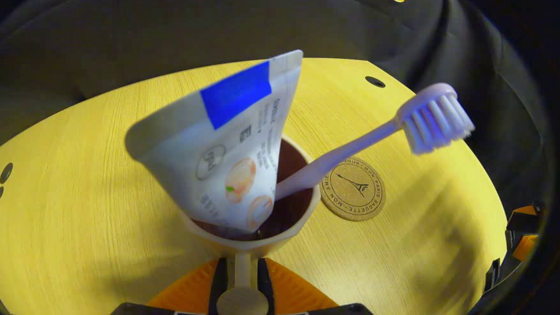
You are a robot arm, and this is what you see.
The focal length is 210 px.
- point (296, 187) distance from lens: 0.117 metres
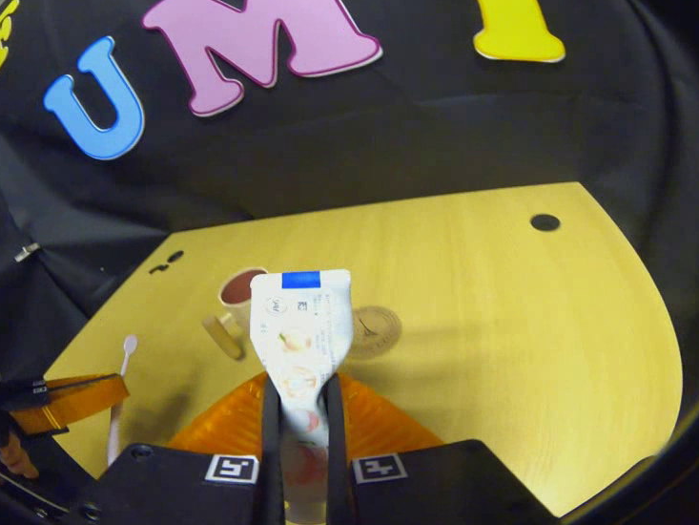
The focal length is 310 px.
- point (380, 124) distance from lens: 0.475 metres
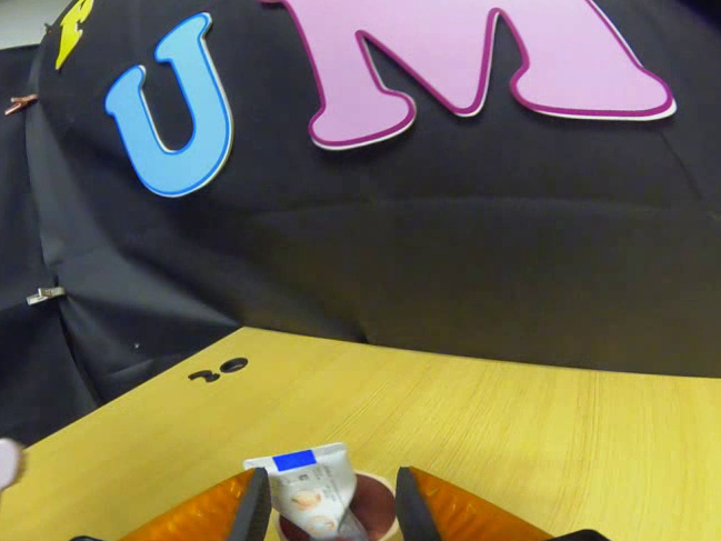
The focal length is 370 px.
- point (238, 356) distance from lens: 0.598 metres
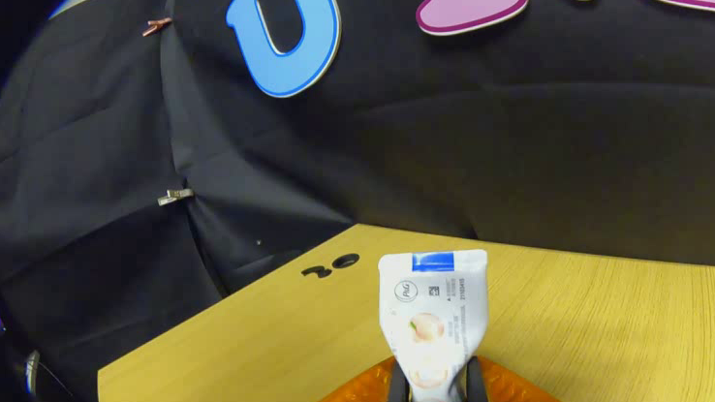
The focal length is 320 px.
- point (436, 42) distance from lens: 0.288 metres
